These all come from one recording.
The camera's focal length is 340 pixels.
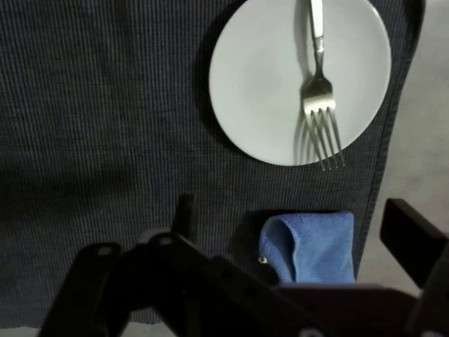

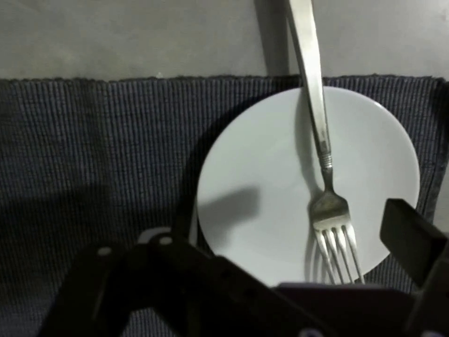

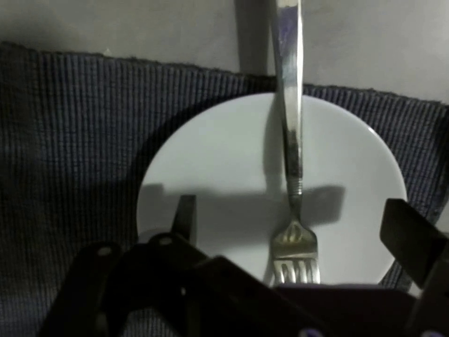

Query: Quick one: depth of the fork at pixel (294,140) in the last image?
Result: about 157 mm
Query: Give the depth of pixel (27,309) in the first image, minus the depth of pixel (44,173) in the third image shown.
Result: 157 mm
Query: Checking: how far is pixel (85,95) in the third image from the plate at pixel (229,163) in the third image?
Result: about 78 mm
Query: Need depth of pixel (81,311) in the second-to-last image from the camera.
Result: about 83 mm
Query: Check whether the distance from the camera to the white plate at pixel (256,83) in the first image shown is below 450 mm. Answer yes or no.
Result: yes
